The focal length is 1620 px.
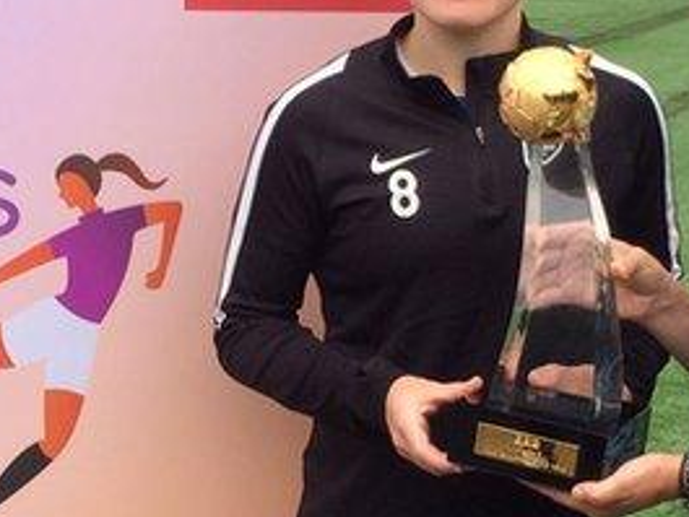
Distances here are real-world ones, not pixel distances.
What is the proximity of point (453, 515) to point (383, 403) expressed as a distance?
0.17 meters

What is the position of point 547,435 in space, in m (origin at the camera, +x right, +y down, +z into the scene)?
(0.18, 0.16, 1.50)

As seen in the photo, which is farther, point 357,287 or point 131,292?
point 131,292

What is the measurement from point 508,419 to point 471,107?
34cm

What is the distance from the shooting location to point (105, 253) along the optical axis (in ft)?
6.42

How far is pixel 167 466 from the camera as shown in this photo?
6.70 ft

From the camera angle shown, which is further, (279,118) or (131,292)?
(131,292)

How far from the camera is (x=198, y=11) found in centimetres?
195

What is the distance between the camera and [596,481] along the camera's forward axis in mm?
1492

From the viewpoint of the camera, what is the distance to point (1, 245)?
1.90 m

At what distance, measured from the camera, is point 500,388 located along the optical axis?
1.54 m

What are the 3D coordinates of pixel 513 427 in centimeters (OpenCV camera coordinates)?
(16, 16, 150)

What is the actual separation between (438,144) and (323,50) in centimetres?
43

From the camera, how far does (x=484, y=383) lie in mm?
1589

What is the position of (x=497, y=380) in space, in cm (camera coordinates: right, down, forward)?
(14, 12, 154)

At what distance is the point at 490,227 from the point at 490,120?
11 centimetres

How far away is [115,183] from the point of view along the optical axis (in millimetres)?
1946

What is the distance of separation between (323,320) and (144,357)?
26 centimetres

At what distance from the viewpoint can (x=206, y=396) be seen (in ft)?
6.69

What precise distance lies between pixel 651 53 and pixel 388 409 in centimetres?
1005
